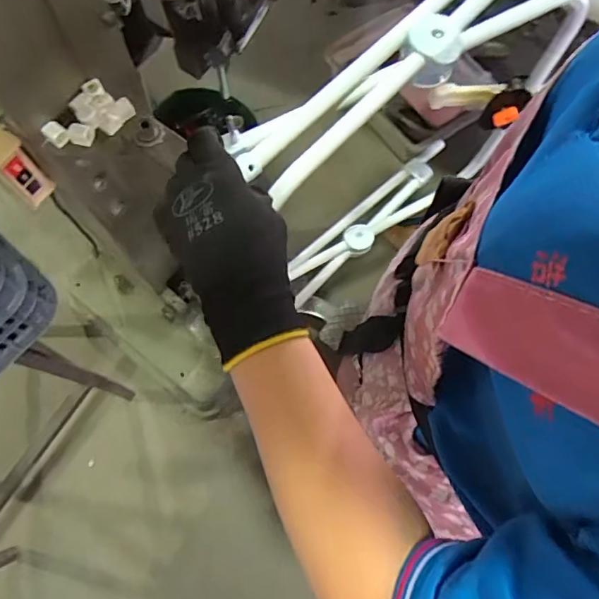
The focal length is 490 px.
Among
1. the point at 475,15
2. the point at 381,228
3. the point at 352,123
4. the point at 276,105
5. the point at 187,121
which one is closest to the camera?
the point at 352,123

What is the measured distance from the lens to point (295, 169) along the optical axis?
0.37 metres

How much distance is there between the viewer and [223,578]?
1229mm

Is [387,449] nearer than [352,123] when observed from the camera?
No

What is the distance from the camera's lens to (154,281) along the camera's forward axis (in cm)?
111.0

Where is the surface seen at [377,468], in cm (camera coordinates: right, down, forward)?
(4.1, 8.9, 28.0)

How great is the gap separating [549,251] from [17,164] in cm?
60.2

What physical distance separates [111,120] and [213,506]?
1.03 m

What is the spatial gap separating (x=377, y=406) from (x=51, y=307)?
488 mm

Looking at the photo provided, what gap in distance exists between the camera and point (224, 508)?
127.6cm

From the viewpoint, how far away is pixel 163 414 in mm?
1350

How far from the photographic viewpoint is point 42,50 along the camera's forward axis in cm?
48.2

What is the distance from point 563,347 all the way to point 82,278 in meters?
1.37

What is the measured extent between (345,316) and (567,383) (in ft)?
3.57

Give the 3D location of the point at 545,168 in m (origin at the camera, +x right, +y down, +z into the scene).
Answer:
(0.098, -0.054, 0.205)

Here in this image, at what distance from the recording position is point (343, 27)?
1865mm

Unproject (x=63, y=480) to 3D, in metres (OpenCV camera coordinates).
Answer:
(-0.617, 0.467, 1.286)

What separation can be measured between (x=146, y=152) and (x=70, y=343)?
1.07 metres

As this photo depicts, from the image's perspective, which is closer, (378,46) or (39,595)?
(378,46)

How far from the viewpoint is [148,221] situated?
2.843 ft

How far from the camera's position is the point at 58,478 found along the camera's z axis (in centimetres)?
128.7

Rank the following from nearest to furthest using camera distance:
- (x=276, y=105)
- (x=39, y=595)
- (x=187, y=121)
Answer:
(x=187, y=121)
(x=39, y=595)
(x=276, y=105)
